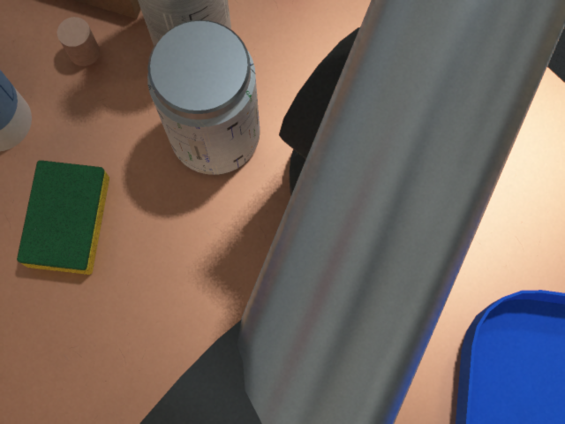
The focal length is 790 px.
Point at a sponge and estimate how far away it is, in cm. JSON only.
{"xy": [64, 217], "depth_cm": 66.8}
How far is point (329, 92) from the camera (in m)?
0.54
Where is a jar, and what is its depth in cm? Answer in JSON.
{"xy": [206, 95], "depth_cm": 57.1}
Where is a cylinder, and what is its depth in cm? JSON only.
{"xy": [79, 41], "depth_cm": 69.5}
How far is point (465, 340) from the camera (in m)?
0.66
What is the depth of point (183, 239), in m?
0.69
